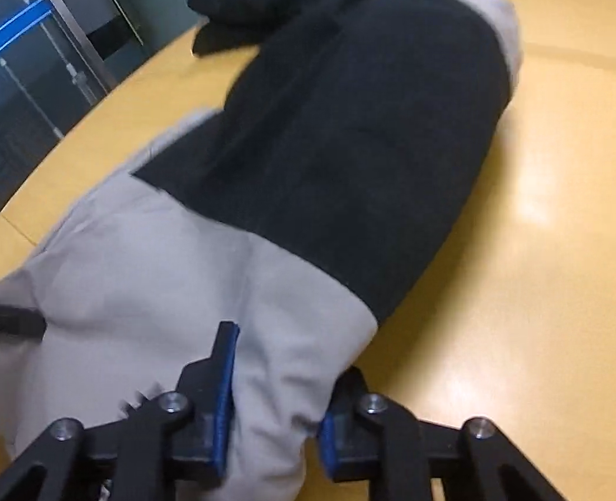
**Question:** Between the surface at [489, 46] and the surface at [475, 372], how far is it in mm? Digits only.
**Answer:** 136

**Question:** Straight-line distance, the surface at [155, 95] to the surface at [467, 122] in mm? Digits only.
**Answer:** 570

**Question:** Could you check if the surface at [104, 125] is closer to the camera than 400 mm?
**Answer:** nope

